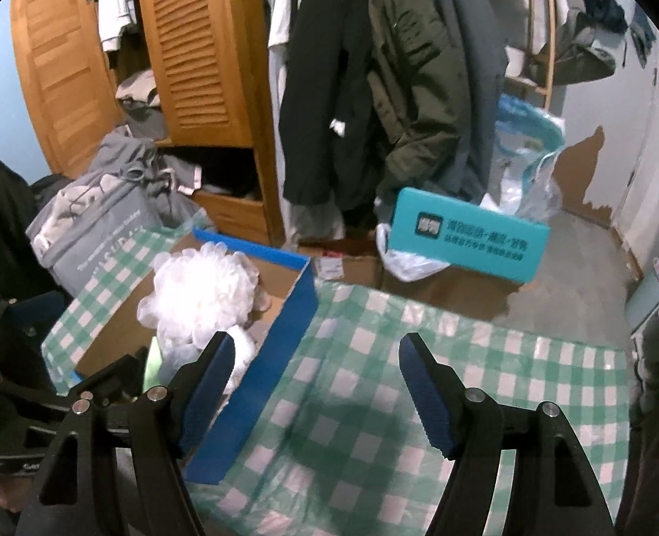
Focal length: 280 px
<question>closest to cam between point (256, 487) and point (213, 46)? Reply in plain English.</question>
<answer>Between point (256, 487) and point (213, 46), the one that comes first in depth is point (256, 487).</answer>
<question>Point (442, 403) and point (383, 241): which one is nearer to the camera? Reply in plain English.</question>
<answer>In the comparison between point (442, 403) and point (383, 241), the closer to the camera is point (442, 403).</answer>
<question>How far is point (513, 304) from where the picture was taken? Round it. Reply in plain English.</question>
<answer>The depth of point (513, 304) is 33in.</answer>
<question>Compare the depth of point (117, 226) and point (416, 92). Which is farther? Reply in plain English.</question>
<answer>Of point (117, 226) and point (416, 92), the one with the larger depth is point (117, 226).</answer>
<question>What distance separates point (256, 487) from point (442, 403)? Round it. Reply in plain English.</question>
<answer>A string stretched from point (256, 487) to point (442, 403) would measure 12in.</answer>
